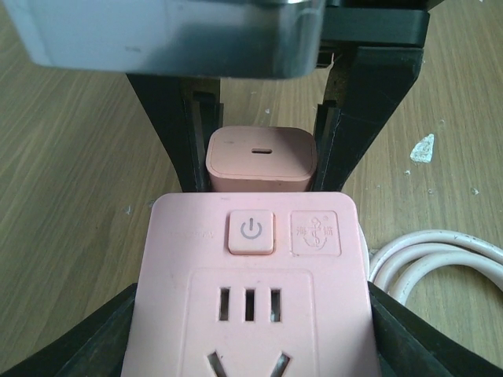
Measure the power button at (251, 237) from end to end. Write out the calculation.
Physical span ≈ 1.2 cm
Edge pixels: (251, 210), (251, 254)
Span in the image = 254 − 210 = 44 px
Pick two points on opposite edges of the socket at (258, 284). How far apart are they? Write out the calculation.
Physical span ≈ 5.8 cm
Edge pixels: (138, 284), (366, 284)
Span in the image = 366 − 138 = 228 px
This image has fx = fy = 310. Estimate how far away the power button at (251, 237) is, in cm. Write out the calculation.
Distance = focal length × physical span ÷ span in the image = 310 × 1.2 ÷ 44 = 8.5 cm
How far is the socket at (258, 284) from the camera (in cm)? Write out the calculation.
Distance = focal length × physical span ÷ span in the image = 310 × 5.8 ÷ 228 = 7.9 cm
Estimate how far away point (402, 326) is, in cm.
6.9
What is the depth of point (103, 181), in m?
0.198
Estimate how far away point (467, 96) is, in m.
0.229
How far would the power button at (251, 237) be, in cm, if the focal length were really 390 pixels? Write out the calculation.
Distance = focal length × physical span ÷ span in the image = 390 × 1.2 ÷ 44 = 10.6 cm
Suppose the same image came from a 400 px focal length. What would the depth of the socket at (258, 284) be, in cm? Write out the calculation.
Distance = focal length × physical span ÷ span in the image = 400 × 5.8 ÷ 228 = 10.2 cm
